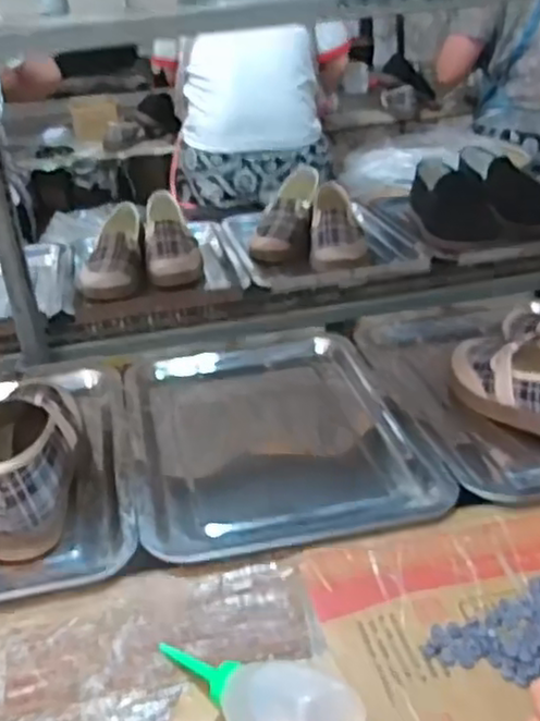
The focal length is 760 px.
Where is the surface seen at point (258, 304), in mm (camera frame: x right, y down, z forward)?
(-18, -79, 1071)

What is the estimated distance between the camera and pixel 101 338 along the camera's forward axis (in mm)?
1029

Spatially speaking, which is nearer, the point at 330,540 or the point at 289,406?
the point at 330,540

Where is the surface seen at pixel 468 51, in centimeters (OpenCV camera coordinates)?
(56.3, -88.1, 219.0)

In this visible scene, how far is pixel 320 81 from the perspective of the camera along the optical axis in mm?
2078

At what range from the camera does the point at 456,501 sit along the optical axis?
62.4 cm

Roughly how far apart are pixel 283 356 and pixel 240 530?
31.3cm

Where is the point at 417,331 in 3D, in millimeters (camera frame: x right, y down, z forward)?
(182, -36, 951)

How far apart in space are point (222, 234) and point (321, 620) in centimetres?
91.5

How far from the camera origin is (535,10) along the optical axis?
203.4 cm

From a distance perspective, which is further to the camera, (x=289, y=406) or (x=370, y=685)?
(x=289, y=406)

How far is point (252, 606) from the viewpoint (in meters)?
0.554

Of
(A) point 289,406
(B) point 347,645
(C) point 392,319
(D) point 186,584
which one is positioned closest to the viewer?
(B) point 347,645

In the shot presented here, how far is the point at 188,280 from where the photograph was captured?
3.756ft

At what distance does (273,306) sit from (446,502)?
505 millimetres

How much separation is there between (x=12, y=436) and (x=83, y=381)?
0.113 m

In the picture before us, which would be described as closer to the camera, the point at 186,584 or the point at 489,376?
the point at 186,584

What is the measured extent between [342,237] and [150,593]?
0.723 metres

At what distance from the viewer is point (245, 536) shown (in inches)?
24.73

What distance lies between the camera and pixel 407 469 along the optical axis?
700 millimetres

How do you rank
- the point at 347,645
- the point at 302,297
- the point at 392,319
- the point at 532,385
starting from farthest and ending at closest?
the point at 302,297 > the point at 392,319 > the point at 532,385 > the point at 347,645

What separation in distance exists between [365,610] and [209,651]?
0.374 ft

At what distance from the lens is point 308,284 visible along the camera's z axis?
1108 mm
